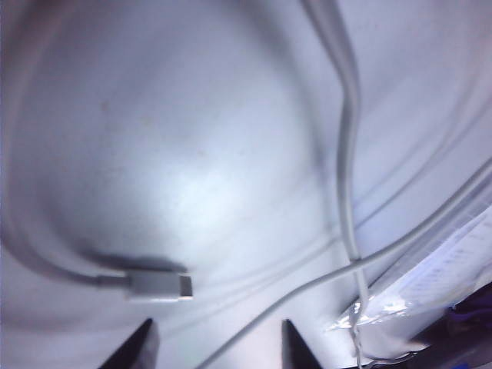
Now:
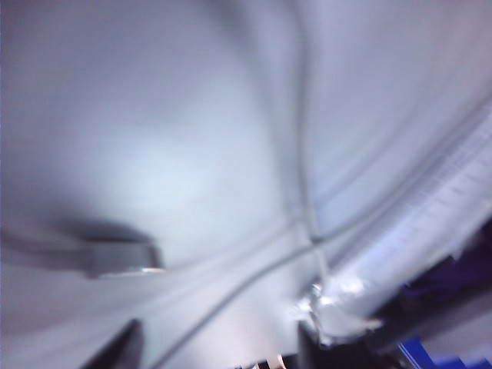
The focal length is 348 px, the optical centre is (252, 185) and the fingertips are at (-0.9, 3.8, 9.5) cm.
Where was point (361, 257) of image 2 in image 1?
[402, 276]
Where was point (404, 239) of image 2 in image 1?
[447, 259]
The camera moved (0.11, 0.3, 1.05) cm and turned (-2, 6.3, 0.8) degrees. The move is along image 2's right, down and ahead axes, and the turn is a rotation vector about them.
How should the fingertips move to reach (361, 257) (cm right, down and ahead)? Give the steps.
In image 1: (402, 276)
Lens distortion: small
Without the rotation = (402, 276) rotated by (2, -6.3, -0.8) degrees = (359, 258)
Parallax in x = 359 - 361 = -2 px, too small to triangulate
Depth ~ 21.0 cm
Right of the camera = (x - centre x) * depth / focal length = (361 - 252) * 21.0 / 348 = 6.6 cm
Down from the camera = (y - centre y) * depth / focal length = (257 - 185) * 21.0 / 348 = 4.3 cm
Offset = (right, down, depth) - fingertips = (6.6, 4.3, 21.0) - (-0.9, 3.8, 9.5) = (7.5, 0.5, 11.5) cm
Between the fingers? no
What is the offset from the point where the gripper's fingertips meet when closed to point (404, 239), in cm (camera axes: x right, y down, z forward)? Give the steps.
In image 1: (447, 259)
Lens distortion: small
Without the rotation = (447, 259) rotated by (2, -6.3, -0.8) degrees = (399, 241)
Parallax in x = 399 - 404 = -5 px, too small to triangulate
Depth ~ 22.1 cm
Right of the camera = (x - centre x) * depth / focal length = (404 - 252) * 22.1 / 348 = 9.7 cm
Down from the camera = (y - centre y) * depth / focal length = (239 - 185) * 22.1 / 348 = 3.4 cm
Offset = (right, down, depth) - fingertips = (9.7, 3.4, 22.1) - (-0.9, 3.8, 9.5) = (10.6, -0.4, 12.6) cm
Between the fingers? no
